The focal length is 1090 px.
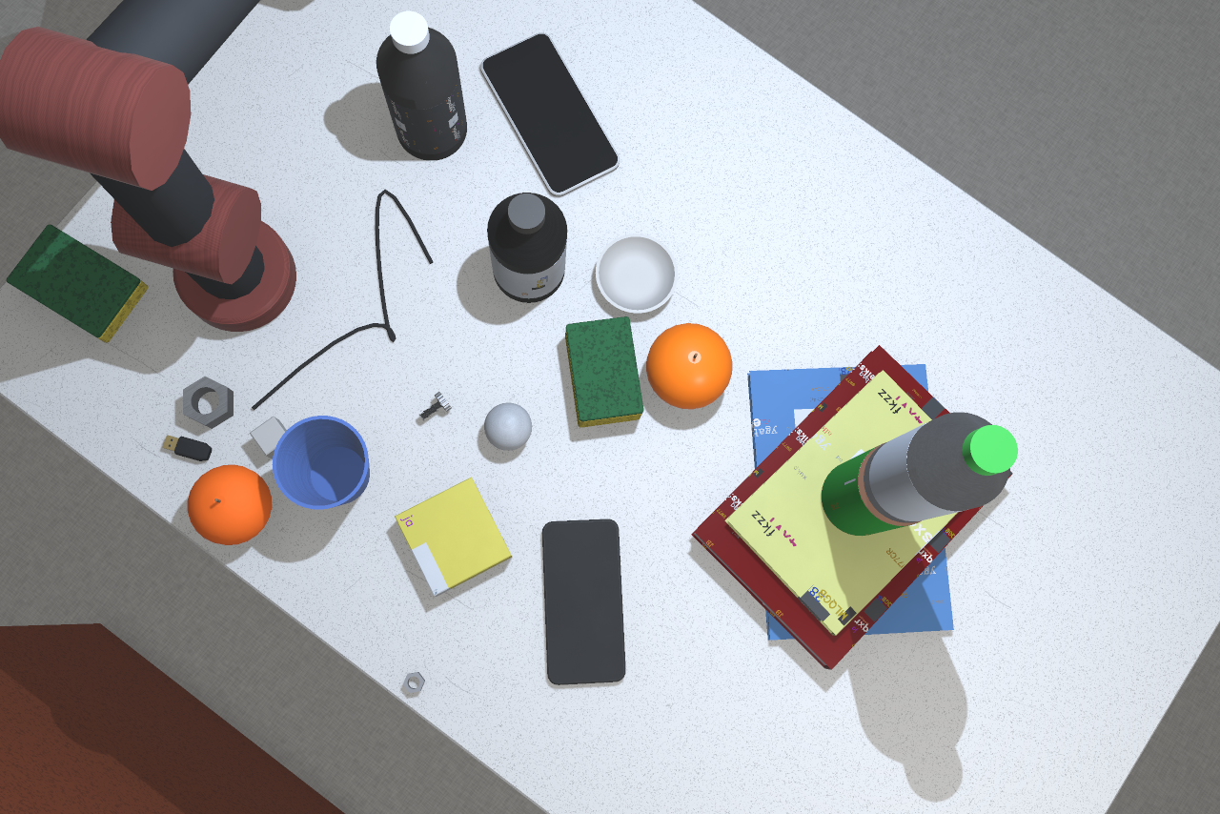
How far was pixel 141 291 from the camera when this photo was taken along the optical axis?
0.993m

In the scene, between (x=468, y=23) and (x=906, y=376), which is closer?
(x=906, y=376)

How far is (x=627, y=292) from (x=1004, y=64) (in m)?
1.433

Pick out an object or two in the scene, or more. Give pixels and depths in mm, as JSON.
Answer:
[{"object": "nut", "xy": [420, 681], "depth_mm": 946}, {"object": "bottle", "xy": [940, 468], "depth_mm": 705}]

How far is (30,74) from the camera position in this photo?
2.104ft

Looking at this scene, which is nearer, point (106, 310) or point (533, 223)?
point (533, 223)

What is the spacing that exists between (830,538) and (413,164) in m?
0.520

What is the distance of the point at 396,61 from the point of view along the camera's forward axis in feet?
2.938

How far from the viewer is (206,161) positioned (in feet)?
3.376

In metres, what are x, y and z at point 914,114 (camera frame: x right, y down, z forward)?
(0.580, -0.557, 2.086)

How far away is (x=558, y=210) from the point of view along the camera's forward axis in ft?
3.042

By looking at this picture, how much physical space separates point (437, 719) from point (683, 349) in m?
0.386

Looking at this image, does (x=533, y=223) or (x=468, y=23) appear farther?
(x=468, y=23)

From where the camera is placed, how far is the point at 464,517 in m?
0.956

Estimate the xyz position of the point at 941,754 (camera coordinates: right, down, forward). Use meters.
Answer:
(0.294, 0.308, 0.970)

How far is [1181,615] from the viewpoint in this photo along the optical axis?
1006 mm

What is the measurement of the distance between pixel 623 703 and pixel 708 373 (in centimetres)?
30.0

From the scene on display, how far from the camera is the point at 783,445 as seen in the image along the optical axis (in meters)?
0.976
